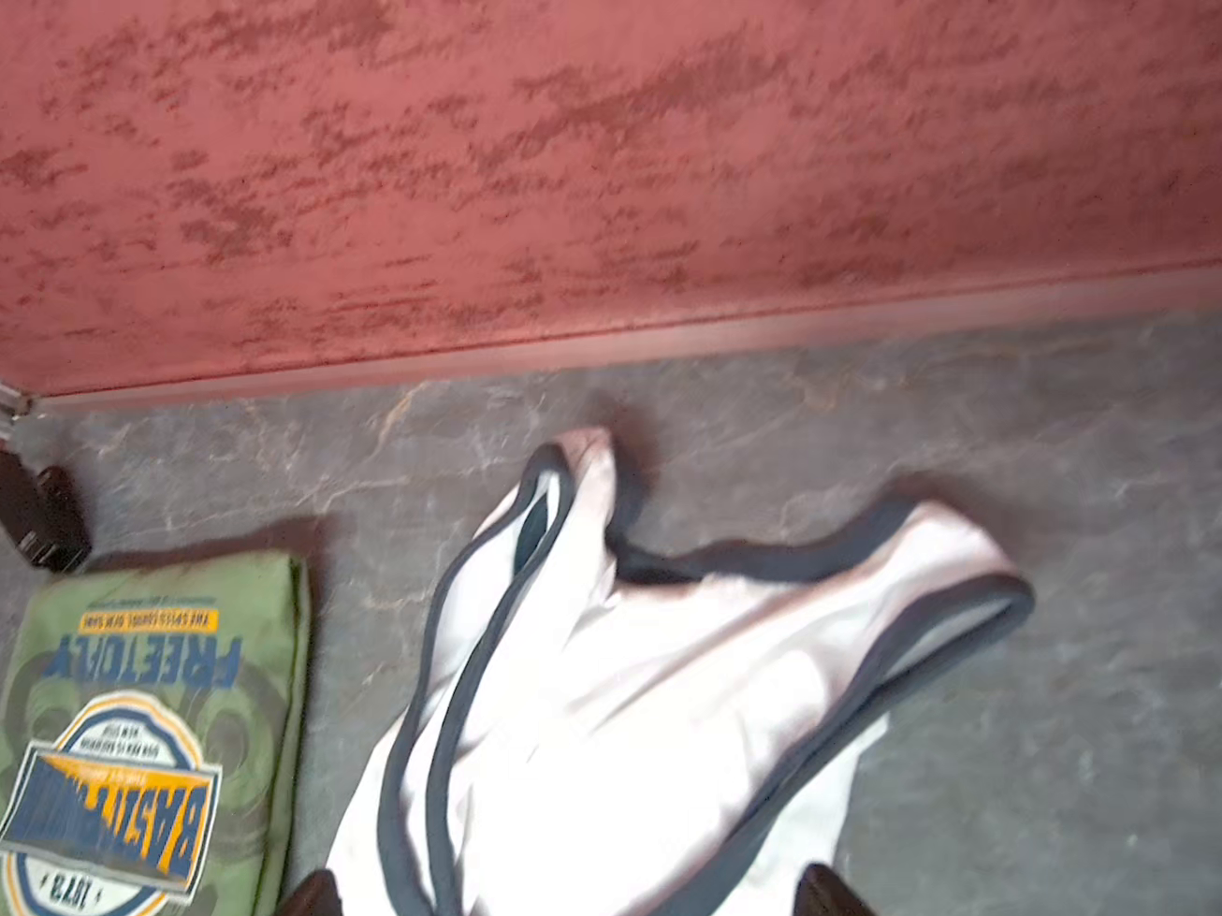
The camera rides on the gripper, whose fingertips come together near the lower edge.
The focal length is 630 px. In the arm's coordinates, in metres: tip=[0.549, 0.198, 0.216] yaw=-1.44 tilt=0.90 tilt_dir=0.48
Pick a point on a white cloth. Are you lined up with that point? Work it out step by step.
White cloth: pixel (653, 691)
Where the gripper would land if lowered vertically: (733, 839)
Gap right in the image ~ -0.031 m
Gap up in the image ~ 0.060 m
Image right, in the arm's axes = (cos(yaw), sin(yaw)) = (cos(-1.44), sin(-1.44)) = (0.130, -0.991)
Image up, in the arm's axes = (-sin(yaw), cos(yaw)) = (0.991, 0.130)
Move = gap right * image right + gap up * image up = -0.031 * (0.130, -0.991) + 0.060 * (0.991, 0.130) = (0.055, 0.039) m
Target = tip + move = (0.549, 0.198) + (0.055, 0.039) = (0.604, 0.237) m
Length of the move = sqrt(0.055**2 + 0.039**2) = 0.067 m
Lined up (within 0.02 m)? 0.067 >= 0.02, so no
